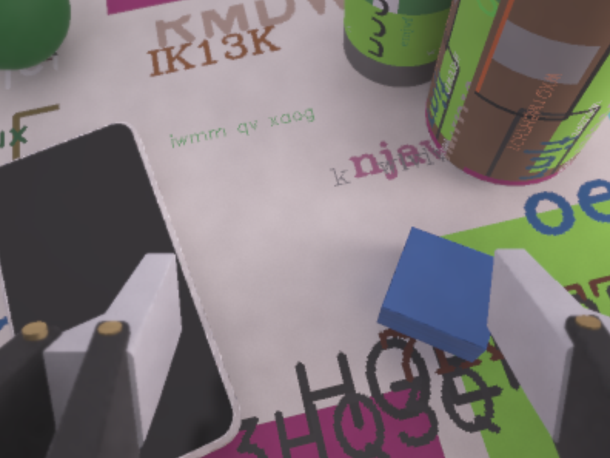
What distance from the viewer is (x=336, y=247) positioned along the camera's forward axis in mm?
234

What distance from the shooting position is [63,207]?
23.6 cm

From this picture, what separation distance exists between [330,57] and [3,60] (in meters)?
0.146

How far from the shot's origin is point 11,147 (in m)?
0.258

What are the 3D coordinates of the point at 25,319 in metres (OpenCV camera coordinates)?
(-0.103, 0.033, 0.218)

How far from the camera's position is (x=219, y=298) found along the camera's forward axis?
22.7 centimetres

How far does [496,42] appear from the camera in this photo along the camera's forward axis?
6.86 inches

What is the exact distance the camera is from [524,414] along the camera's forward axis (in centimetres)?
20.8

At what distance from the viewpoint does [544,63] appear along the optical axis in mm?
170

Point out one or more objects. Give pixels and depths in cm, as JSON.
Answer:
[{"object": "phone", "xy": [83, 256], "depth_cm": 22.7}, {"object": "block", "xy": [441, 295], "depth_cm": 20.3}, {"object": "ball", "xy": [0, 3], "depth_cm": 23.0}]

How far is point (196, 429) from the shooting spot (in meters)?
0.201

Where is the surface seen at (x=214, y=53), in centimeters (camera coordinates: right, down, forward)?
(-4.3, -8.5, 27.5)
